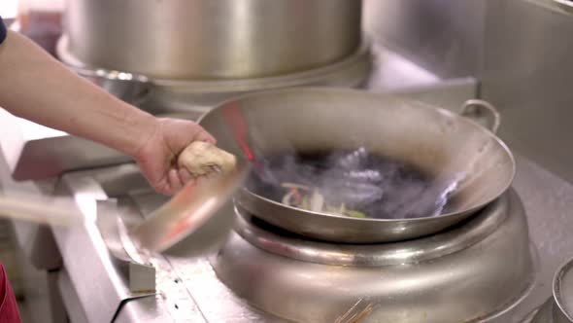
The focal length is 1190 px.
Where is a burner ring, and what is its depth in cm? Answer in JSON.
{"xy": [385, 249], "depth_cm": 148.3}
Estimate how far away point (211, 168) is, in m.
1.506
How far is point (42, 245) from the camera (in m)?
1.790
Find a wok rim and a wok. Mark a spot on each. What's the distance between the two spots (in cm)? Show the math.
Wok rim: at (387, 221), depth ~ 143.7 cm
Wok: at (380, 137), depth ~ 176.0 cm
Difference across the image ~ 10.9 cm
Depth difference = 176.0 - 143.7 = 32.3 cm
Distance = sqrt(difference across the image**2 + depth difference**2) = sqrt(10.9**2 + 32.3**2) = 34.1 cm
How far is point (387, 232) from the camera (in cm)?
146.1
